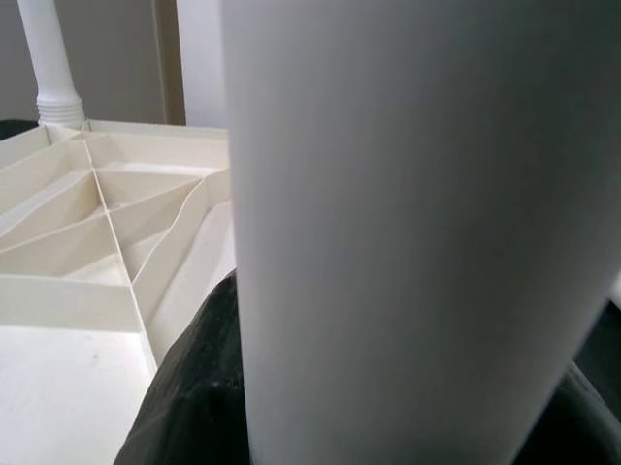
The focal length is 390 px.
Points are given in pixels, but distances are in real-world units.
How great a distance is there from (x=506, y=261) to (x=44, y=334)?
247 millimetres

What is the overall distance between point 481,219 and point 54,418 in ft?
0.68

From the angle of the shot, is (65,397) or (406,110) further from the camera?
(65,397)

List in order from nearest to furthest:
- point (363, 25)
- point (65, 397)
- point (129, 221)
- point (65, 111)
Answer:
point (363, 25) → point (65, 397) → point (129, 221) → point (65, 111)

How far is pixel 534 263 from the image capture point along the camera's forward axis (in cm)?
4.8

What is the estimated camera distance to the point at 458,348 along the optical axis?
0.173 ft

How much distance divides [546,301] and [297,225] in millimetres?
35

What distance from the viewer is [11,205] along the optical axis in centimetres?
35.0

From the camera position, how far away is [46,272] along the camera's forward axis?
260 mm

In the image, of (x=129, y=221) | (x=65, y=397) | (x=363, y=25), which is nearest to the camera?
(x=363, y=25)

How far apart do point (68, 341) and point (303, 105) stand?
228 mm

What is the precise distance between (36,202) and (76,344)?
21.4cm

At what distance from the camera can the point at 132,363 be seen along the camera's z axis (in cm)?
20.6

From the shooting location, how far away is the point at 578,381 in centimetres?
6.5

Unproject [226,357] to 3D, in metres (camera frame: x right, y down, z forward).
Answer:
(-0.014, 0.021, 0.063)

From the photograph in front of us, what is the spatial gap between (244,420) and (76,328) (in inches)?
8.03

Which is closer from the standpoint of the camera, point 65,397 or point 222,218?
point 65,397

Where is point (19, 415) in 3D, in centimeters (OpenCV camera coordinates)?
(-13.1, 8.4, 17.6)

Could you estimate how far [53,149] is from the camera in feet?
1.41

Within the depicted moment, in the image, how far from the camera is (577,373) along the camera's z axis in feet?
0.22

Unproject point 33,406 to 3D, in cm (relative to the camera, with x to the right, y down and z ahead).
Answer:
(-12.8, 8.2, 18.0)

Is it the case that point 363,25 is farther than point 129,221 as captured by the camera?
No

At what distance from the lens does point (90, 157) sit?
1.448 feet
